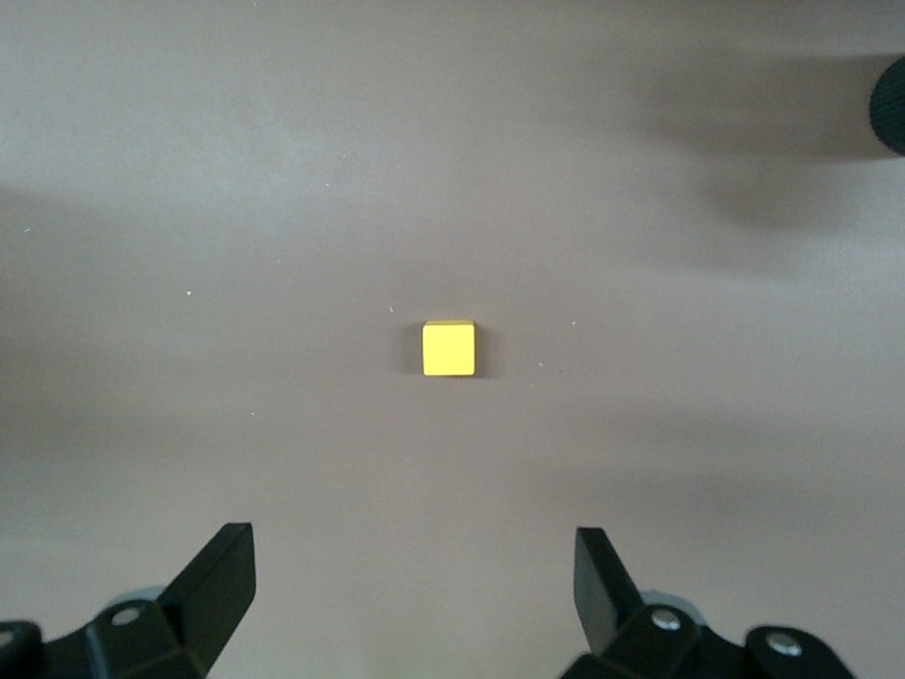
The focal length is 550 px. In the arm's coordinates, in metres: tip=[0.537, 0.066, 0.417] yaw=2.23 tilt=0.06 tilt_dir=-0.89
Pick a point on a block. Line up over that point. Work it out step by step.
Block: pixel (447, 338)
Spot straight below the gripper: (466, 358)
Gap right in the image ≈ -0.017 m
Gap up in the image ≈ 0.020 m
Image right, in the arm's axes = (cos(yaw), sin(yaw)) = (cos(2.23), sin(2.23)) = (-0.612, 0.790)
Image up, in the arm's axes = (-sin(yaw), cos(yaw)) = (-0.790, -0.612)
Move = gap right × image right + gap up × image up = -0.017 × (-0.612, 0.790) + 0.020 × (-0.790, -0.612) = (-0.005, -0.026) m
Goal = tip + move = (0.537, 0.066) + (-0.005, -0.026) = (0.532, 0.040) m
Length of the move = √((-0.005)² + (-0.026)²) = 0.026 m
Lined up before moving (within 0.02 m)? 0.026 ≥ 0.02, so no
